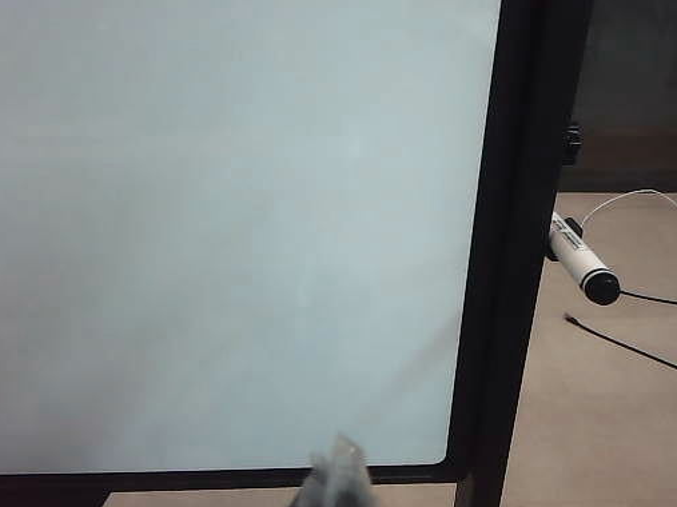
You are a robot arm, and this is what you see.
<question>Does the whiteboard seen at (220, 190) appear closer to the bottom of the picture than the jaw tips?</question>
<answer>Nope</answer>
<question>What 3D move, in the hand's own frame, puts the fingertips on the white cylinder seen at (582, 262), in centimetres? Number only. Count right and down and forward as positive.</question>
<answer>[9.4, 7.1, 17.0]</answer>
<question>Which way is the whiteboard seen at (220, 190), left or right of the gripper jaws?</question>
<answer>left</answer>
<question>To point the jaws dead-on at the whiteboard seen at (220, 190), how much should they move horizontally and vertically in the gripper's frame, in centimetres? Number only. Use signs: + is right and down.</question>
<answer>[-7.7, 5.2]</answer>
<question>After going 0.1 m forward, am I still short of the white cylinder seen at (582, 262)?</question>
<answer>Yep</answer>
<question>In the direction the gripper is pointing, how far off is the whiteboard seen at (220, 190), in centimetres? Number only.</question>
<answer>20.3</answer>
